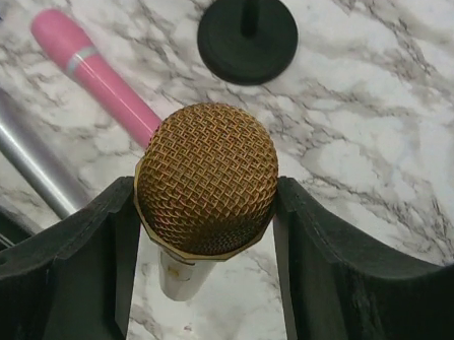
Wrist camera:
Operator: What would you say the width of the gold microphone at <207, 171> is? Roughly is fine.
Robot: 0.04 metres
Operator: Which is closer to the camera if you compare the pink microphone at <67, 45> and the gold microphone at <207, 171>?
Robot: The gold microphone
